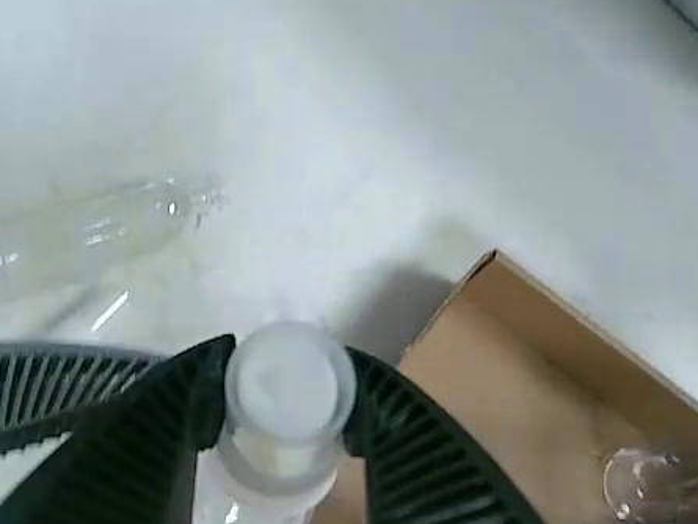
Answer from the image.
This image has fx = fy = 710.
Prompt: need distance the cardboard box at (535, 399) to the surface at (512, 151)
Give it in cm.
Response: roughly 13.3 centimetres

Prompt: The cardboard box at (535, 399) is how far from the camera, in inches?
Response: Its depth is about 13.7 inches.

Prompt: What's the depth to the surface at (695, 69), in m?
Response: The surface at (695, 69) sits about 0.416 metres away.

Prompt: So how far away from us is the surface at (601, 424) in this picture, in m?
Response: I'd estimate 0.350 metres.

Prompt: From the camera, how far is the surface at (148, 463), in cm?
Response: Approximately 9.8 centimetres.

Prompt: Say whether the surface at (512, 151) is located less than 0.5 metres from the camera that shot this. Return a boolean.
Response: true

